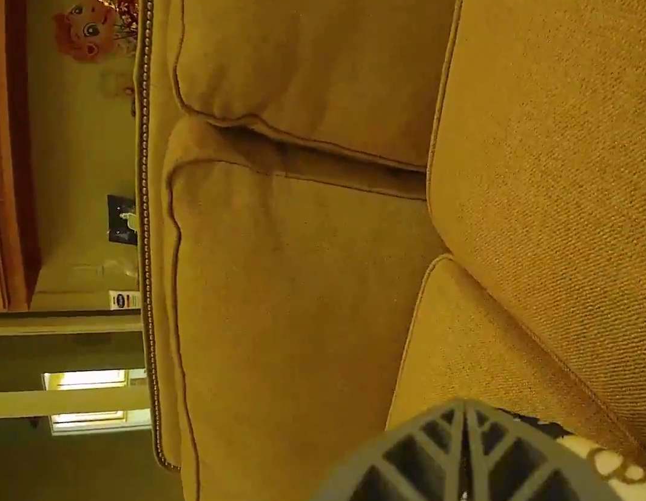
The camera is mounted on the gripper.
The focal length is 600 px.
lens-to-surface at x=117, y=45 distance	81 inches
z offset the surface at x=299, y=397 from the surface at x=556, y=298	14 inches
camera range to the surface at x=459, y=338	18 inches
